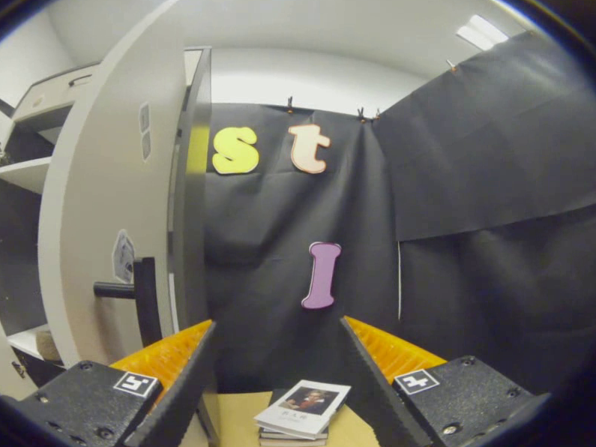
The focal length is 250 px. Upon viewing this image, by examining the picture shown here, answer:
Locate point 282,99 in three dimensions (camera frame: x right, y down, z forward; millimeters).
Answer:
(-69, -773, 1154)

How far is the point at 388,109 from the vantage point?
104.9cm

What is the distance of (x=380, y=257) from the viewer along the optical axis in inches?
39.06

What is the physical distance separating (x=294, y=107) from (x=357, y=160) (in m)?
0.466

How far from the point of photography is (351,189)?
106.4 cm

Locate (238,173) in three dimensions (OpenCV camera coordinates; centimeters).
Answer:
(-24.6, -24.0, 97.0)

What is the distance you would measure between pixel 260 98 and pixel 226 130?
1.124 ft

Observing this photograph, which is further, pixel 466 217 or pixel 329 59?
pixel 329 59

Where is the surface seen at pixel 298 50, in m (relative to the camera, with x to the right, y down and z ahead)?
(0.051, -1.450, 1.335)

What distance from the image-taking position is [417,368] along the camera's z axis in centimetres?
7.9

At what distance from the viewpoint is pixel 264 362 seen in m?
0.836

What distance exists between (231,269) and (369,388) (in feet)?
2.852

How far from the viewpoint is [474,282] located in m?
0.646

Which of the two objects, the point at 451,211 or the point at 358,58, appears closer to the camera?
the point at 451,211

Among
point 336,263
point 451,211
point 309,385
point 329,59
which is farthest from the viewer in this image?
point 329,59

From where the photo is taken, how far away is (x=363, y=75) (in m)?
1.355

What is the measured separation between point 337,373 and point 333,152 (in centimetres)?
117.5

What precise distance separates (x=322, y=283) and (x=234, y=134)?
2.758ft

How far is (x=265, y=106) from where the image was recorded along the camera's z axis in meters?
1.108

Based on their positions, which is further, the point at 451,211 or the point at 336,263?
the point at 336,263

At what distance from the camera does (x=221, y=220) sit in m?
0.909

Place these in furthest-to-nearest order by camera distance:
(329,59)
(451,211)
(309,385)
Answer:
1. (329,59)
2. (451,211)
3. (309,385)

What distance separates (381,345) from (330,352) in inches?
38.60
